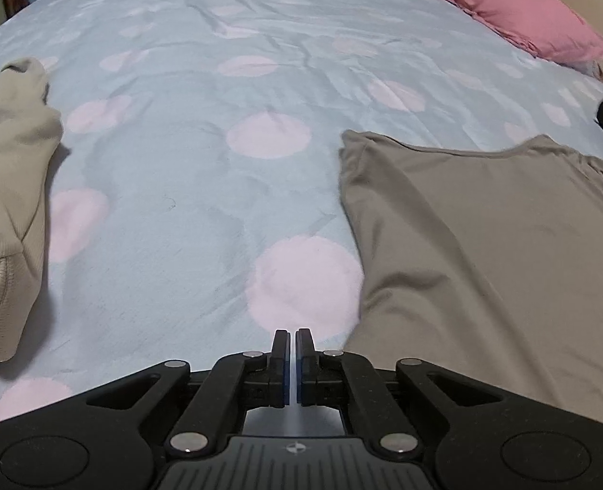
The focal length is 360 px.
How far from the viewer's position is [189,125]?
1.007 feet

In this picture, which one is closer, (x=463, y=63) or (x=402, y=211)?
(x=402, y=211)

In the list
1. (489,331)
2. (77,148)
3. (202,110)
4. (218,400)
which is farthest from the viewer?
(202,110)

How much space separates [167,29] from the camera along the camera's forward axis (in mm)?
479

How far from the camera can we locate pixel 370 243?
22.9 centimetres

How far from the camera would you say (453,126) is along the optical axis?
36.3 cm

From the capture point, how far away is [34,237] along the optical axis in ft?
0.628

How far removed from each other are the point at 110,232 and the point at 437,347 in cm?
22.5

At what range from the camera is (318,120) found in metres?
0.330

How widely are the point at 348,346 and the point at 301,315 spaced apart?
1.35 inches

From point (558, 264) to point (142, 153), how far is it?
0.372 m

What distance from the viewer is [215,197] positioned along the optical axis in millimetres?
254

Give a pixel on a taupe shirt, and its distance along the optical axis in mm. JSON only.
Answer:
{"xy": [494, 258], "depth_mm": 246}

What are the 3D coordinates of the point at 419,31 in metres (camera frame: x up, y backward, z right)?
(0.424, -0.594, 0.236)

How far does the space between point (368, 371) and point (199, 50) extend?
0.471 metres

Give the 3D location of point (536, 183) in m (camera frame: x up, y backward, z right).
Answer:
(0.066, -0.318, 0.250)

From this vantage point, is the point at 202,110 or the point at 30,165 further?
the point at 202,110

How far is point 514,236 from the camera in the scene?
0.869 feet

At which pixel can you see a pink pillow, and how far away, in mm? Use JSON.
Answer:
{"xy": [517, 15], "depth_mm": 731}
